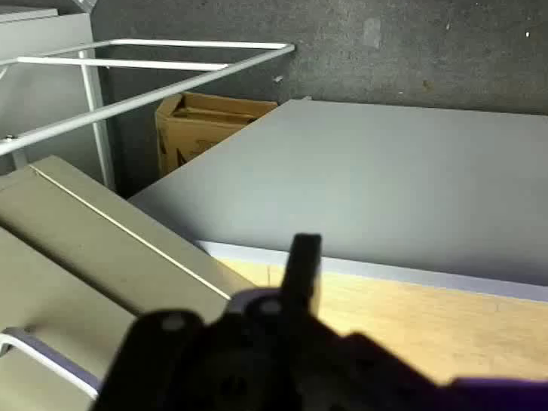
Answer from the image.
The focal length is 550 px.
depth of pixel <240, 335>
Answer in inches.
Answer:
4.5
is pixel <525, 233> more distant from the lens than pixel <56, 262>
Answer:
Yes
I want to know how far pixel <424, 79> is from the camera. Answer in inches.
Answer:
47.7
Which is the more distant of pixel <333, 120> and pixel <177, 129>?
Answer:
pixel <177, 129>
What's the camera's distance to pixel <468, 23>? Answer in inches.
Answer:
44.5
